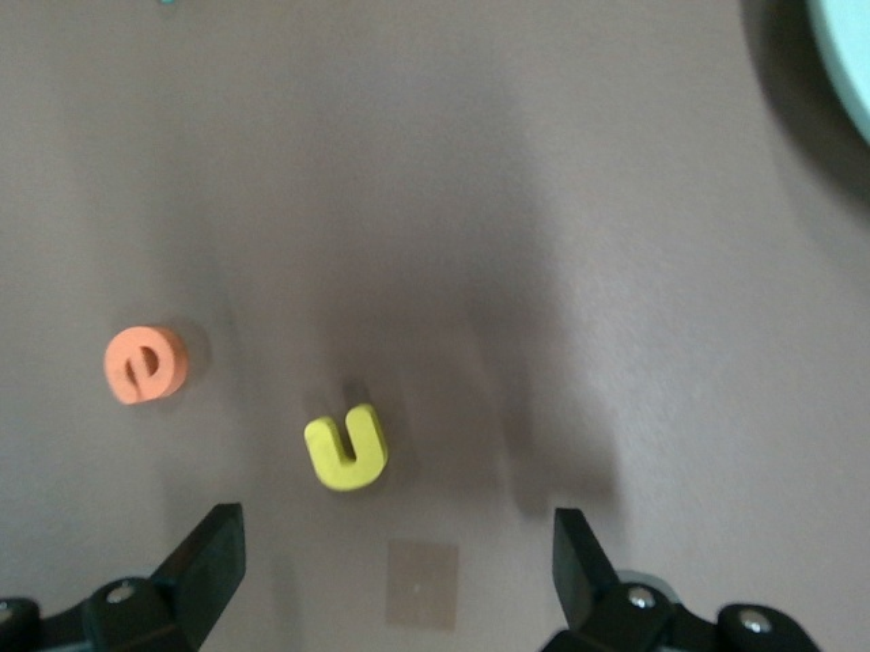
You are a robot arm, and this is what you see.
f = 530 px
**Question:** How much should the claw move across and up or down to aim at the blue plate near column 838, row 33? (in cm) A rough figure will do. Answer in JSON. Use signs: + is right and down.
**Answer:** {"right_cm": 12, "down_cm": -14}

